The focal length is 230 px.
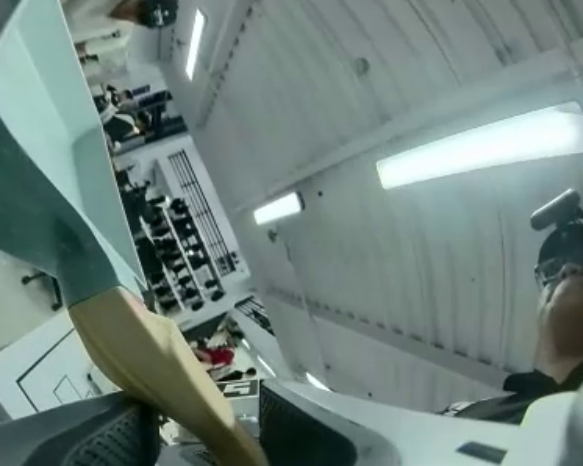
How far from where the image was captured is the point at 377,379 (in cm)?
294.1

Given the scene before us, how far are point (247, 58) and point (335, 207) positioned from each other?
82.52 inches

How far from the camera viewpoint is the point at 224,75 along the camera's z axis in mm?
3108

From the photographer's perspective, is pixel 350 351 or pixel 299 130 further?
pixel 350 351

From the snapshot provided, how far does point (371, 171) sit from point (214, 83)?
2.70 metres

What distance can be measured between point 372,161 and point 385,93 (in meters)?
0.57

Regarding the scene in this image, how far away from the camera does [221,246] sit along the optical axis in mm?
4441

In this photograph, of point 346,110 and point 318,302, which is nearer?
point 346,110

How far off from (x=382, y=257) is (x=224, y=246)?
3000mm

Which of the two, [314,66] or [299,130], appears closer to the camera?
[314,66]

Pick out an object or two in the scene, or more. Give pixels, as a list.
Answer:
- handle (177,397)

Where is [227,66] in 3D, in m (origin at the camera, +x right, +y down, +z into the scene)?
(-0.740, -2.373, 2.969)

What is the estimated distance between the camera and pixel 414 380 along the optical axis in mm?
2399

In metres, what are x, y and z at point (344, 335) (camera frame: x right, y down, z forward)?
(0.805, 1.410, 3.254)

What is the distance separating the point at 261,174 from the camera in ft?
11.46

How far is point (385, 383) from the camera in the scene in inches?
111.19

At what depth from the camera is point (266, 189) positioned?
11.567 feet

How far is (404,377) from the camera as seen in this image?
2.54 meters
